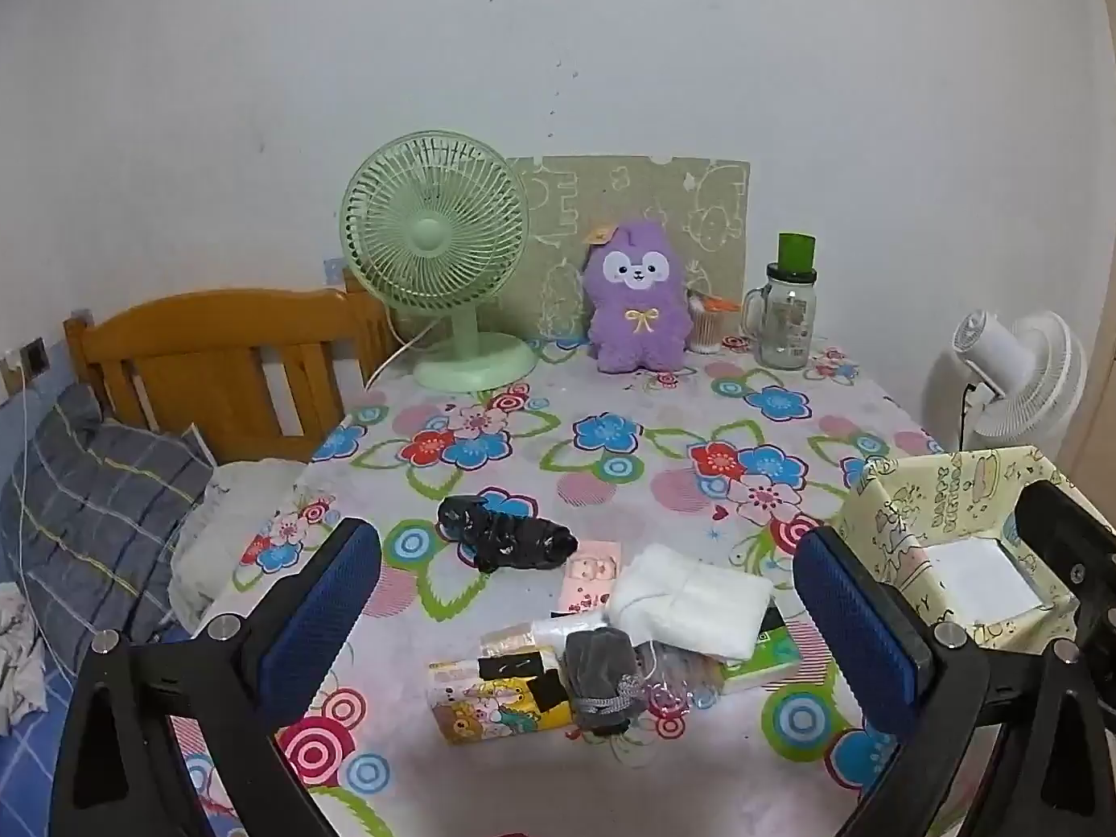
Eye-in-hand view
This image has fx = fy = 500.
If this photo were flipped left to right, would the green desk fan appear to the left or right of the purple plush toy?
Right.
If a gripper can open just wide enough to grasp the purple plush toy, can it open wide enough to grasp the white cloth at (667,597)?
Yes.
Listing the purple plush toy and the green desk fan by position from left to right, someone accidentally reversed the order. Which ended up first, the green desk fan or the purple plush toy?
The purple plush toy.
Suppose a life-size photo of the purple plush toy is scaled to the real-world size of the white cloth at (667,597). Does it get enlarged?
No.
